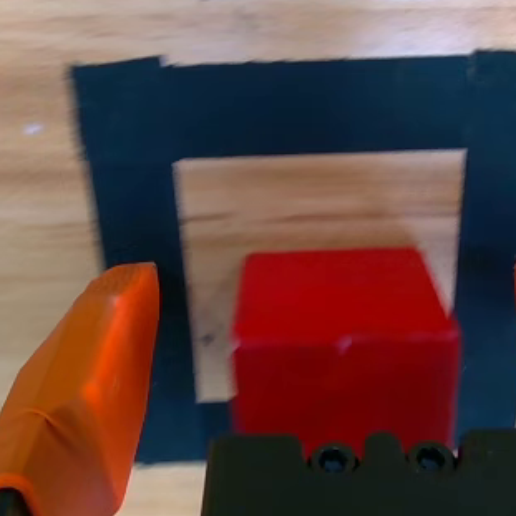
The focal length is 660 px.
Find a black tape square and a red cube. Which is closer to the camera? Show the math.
Black tape square: pixel (324, 107), depth ~ 13.7 cm
Red cube: pixel (344, 342), depth ~ 11.4 cm
Comparison: 11.4 < 13.7
Closer: red cube
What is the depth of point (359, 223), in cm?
14.7
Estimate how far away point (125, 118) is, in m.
0.137
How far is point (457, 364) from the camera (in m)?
0.117
